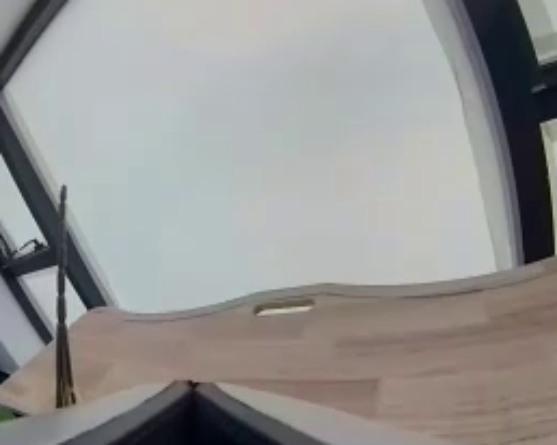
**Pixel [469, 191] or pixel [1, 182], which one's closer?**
Pixel [469, 191].

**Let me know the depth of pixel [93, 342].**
67.2cm.

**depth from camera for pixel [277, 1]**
70.0cm.

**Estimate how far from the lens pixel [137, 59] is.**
86.8cm.

